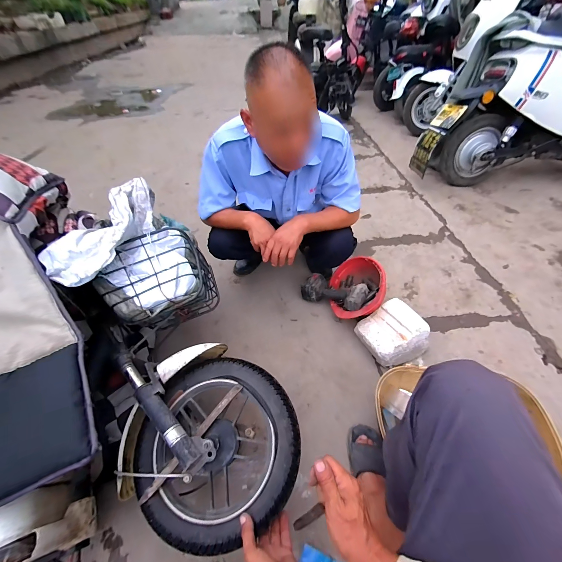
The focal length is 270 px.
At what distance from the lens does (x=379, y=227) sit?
1.429 metres

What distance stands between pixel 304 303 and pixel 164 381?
0.611 meters

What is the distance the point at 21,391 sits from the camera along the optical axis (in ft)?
1.500

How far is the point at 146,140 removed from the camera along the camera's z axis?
2055mm

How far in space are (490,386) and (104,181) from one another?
2.178 meters

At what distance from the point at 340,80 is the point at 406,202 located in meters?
1.367

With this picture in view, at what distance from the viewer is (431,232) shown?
1377 mm

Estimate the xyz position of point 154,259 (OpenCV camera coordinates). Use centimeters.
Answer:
(-31.3, -5.4, 66.4)

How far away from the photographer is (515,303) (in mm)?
1064

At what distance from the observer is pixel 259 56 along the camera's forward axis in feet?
1.772

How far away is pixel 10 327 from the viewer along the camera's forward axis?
507 mm

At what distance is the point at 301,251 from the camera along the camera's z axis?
4.011ft

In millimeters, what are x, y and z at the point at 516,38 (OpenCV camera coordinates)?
(1053, -1085, 1196)

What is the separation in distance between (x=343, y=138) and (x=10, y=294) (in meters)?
0.849

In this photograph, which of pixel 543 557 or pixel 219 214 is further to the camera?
pixel 219 214

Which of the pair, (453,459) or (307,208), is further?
(307,208)

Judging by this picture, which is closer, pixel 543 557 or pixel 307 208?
pixel 543 557

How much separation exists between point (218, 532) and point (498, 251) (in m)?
1.498

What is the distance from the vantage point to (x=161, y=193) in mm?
1722

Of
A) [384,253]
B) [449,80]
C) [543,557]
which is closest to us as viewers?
[543,557]

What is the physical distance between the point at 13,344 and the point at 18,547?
1.042 ft

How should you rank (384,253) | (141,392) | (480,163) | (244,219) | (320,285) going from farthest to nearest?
(480,163), (384,253), (320,285), (244,219), (141,392)

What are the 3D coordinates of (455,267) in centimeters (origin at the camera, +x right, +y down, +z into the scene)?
(79.9, -6.4, 122.5)
